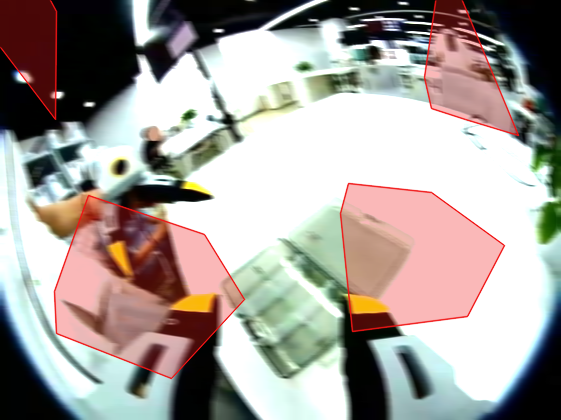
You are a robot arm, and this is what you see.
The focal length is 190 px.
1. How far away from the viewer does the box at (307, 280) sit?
Approximately 25.3 centimeters
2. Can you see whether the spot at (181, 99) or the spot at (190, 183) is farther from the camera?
The spot at (181, 99)
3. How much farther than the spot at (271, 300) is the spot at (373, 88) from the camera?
Approximately 120.5 centimeters
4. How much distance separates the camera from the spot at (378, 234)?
Approximately 24.2 centimeters
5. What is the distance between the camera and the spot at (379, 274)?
Approximately 19.8 centimeters
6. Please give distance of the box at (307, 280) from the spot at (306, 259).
Approximately 4.0 centimeters
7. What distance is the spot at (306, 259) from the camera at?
Approximately 23.6 centimeters
